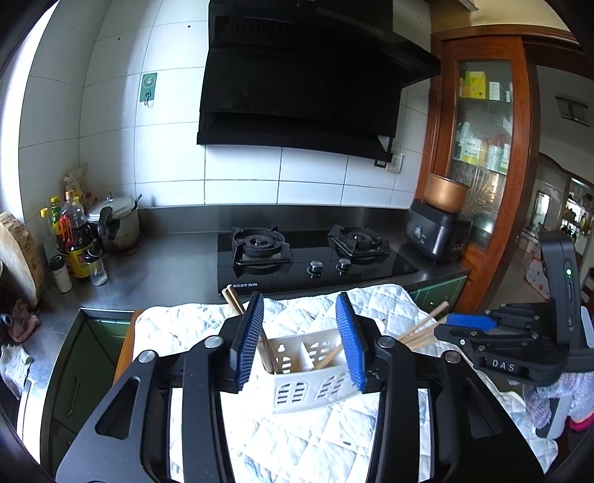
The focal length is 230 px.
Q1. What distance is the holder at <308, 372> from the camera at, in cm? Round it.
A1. About 24 cm from the camera.

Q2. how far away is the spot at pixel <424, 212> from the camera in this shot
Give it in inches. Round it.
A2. About 36 in.

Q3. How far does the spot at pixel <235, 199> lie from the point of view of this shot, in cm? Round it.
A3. Approximately 97 cm.

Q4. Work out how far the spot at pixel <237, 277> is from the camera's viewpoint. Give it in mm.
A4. Estimated at 676 mm.

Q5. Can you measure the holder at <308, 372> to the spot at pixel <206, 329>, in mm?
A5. It's about 297 mm.

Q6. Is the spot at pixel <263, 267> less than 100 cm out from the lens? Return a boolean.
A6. true

